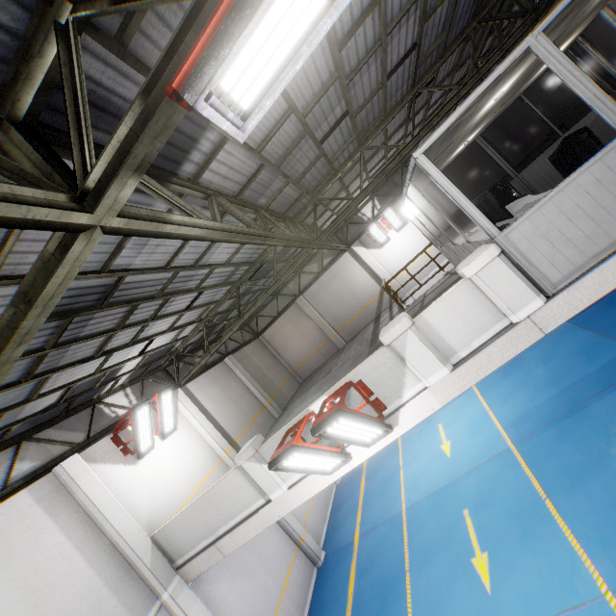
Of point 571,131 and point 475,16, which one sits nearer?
point 475,16

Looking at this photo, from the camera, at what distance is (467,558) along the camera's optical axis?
7.06 m

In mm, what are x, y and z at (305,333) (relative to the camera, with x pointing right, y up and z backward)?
(-143, -1514, -18281)

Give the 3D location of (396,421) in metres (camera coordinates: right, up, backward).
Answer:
(1.58, -2.02, -5.51)

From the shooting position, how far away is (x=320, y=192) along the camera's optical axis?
30.4ft

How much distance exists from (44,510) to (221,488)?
3889 mm

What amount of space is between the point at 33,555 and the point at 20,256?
657 cm

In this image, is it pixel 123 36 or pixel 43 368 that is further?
pixel 43 368

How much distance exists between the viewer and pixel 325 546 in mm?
11406

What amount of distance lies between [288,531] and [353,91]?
13.1 metres

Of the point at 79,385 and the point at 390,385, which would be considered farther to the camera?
the point at 79,385

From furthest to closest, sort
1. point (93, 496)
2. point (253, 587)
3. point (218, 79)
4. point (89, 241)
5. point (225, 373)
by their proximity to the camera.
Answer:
point (225, 373) > point (253, 587) > point (93, 496) > point (89, 241) > point (218, 79)

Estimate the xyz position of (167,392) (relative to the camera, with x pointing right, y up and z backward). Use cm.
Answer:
(-452, -272, -994)

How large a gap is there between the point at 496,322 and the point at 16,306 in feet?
19.6

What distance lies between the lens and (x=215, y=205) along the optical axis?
15.5ft

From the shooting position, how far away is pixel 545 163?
923 centimetres

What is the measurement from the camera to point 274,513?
651 cm

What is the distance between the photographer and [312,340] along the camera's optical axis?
18.2 meters

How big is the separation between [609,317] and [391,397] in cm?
944

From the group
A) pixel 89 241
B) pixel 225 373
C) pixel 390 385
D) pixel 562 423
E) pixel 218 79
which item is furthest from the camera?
pixel 225 373

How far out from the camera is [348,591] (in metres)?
8.88

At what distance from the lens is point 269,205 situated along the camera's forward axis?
24.2 ft

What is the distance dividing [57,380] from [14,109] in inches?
244
